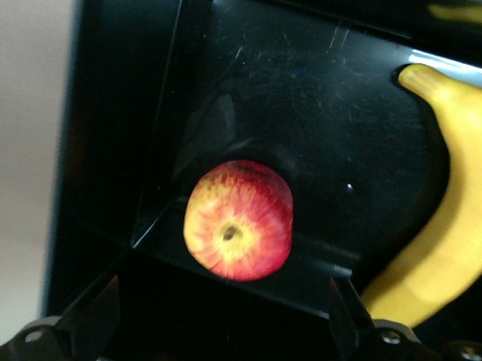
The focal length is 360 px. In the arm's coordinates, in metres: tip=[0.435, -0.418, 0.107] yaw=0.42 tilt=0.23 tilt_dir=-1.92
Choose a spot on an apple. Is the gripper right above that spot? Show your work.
Apple: pixel (238, 220)
Where the gripper would land: (241, 247)
Gap right in the image ~ -0.001 m
Gap up in the image ~ 0.017 m
Image right, in the arm's axes = (cos(yaw), sin(yaw)) = (cos(0.42), sin(0.42)) = (0.913, 0.408)
Image up, in the arm's axes = (-sin(yaw), cos(yaw)) = (-0.408, 0.913)
Move = gap right * image right + gap up * image up = -0.001 * (0.913, 0.408) + 0.017 * (-0.408, 0.913) = (-0.008, 0.015) m
Target = tip + move = (0.435, -0.418) + (-0.008, 0.015) = (0.427, -0.403) m
Distance to move = sqrt((-0.008)**2 + 0.015**2) = 0.017 m
Lined up (within 0.02 m)? 0.017 < 0.02, so yes
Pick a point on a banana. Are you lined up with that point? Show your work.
Banana: pixel (472, 192)
Where the gripper would land: (241, 247)
Gap right in the image ~ 0.134 m
Gap up in the image ~ 0.026 m
Image right, in the arm's axes = (cos(yaw), sin(yaw)) = (cos(0.42), sin(0.42)) = (0.913, 0.408)
Image up, in the arm's axes = (-sin(yaw), cos(yaw)) = (-0.408, 0.913)
Move = gap right * image right + gap up * image up = 0.134 * (0.913, 0.408) + 0.026 * (-0.408, 0.913) = (0.112, 0.078) m
Target = tip + move = (0.435, -0.418) + (0.112, 0.078) = (0.547, -0.340) m
Distance to move = sqrt(0.112**2 + 0.078**2) = 0.136 m
Lined up (within 0.02 m)? 0.136 >= 0.02, so no
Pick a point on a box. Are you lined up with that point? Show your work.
Box: pixel (133, 72)
Where the gripper would land: (241, 247)
Gap right in the image ~ -0.067 m
Gap up in the image ~ 0.100 m
Image right, in the arm's axes = (cos(yaw), sin(yaw)) = (cos(0.42), sin(0.42)) = (0.913, 0.408)
Image up, in the arm's axes = (-sin(yaw), cos(yaw)) = (-0.408, 0.913)
Move = gap right * image right + gap up * image up = -0.067 * (0.913, 0.408) + 0.100 * (-0.408, 0.913) = (-0.102, 0.064) m
Target = tip + move = (0.435, -0.418) + (-0.102, 0.064) = (0.333, -0.354) m
Distance to move = sqrt((-0.102)**2 + 0.064**2) = 0.120 m
Lined up (within 0.02 m)? 0.120 >= 0.02, so no
